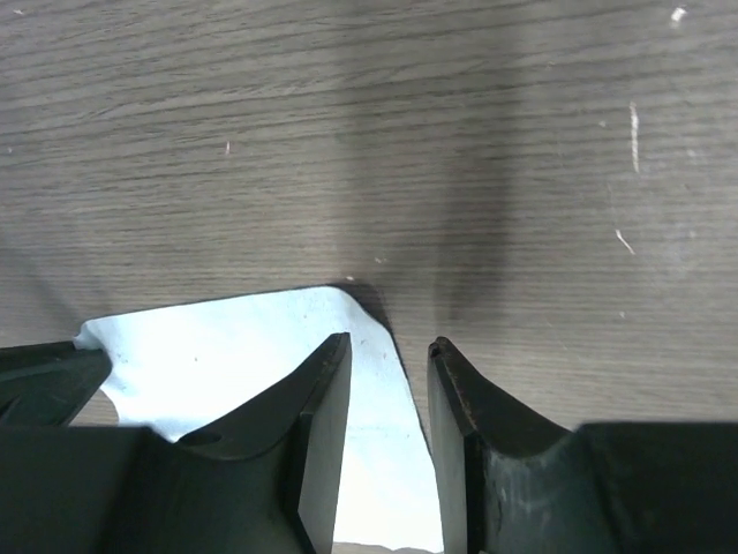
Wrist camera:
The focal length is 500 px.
Checking: how far is the spot at pixel [331, 361] from my camera right now (cm)? Round it. Reply in plain English.
=> The spot at pixel [331, 361] is at a depth of 12 centimetres.
Checking: how far is the spot at pixel [361, 244] from my camera right now (cm)? Round it. Reply in plain English.
=> The spot at pixel [361, 244] is at a depth of 15 centimetres.
Checking: how far is the spot at pixel [698, 219] from my camera right now (cm)? Round it. Reply in plain English.
=> The spot at pixel [698, 219] is at a depth of 12 centimetres.
